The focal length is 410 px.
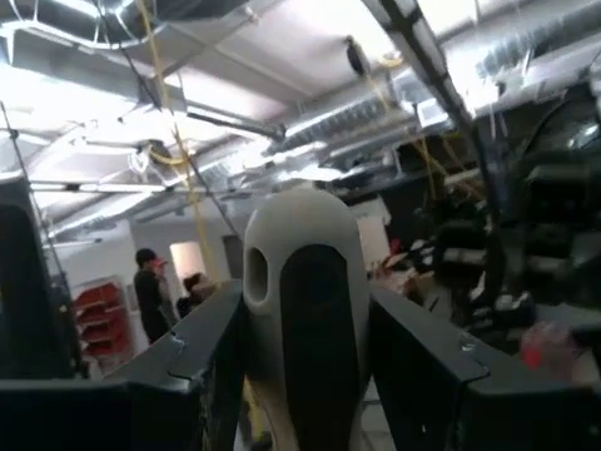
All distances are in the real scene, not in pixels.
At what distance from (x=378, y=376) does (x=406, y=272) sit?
253.5cm

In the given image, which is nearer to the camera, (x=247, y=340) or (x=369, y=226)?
(x=247, y=340)

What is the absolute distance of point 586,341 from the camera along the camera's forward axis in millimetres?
1011

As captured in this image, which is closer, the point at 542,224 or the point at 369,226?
the point at 542,224

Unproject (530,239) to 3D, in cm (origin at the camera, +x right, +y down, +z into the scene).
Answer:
(19.9, 1.3, 36.5)

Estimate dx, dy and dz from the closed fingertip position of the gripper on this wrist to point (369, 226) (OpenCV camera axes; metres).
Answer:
(0.383, -0.016, 2.212)

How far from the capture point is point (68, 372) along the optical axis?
101.2cm

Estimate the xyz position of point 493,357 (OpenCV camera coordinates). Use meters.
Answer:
(0.031, 0.021, 0.067)

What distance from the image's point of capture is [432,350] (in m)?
0.070

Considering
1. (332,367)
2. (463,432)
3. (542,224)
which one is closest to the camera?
(463,432)

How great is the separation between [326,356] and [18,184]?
4.121 feet

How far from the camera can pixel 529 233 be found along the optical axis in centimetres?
37.3

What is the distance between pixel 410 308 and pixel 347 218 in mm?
23

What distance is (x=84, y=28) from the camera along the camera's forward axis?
7.274 feet

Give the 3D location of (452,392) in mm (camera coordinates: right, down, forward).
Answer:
(24, 26, 64)

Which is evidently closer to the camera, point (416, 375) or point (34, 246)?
point (416, 375)

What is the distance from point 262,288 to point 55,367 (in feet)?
3.868

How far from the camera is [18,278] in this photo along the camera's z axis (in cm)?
101.8

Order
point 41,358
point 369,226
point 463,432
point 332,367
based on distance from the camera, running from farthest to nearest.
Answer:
1. point 369,226
2. point 41,358
3. point 332,367
4. point 463,432

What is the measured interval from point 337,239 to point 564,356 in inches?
9.36

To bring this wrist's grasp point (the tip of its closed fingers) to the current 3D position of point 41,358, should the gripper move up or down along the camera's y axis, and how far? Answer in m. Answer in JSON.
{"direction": "down", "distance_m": 0.332}

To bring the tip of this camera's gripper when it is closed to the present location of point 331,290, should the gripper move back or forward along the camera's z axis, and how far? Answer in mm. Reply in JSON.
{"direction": "back", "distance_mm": 24}

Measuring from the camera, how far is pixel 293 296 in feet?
0.279

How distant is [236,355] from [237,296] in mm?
15

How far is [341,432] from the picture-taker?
0.286ft

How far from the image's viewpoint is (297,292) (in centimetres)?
8.5

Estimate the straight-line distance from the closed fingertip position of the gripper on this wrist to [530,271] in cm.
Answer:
30.8
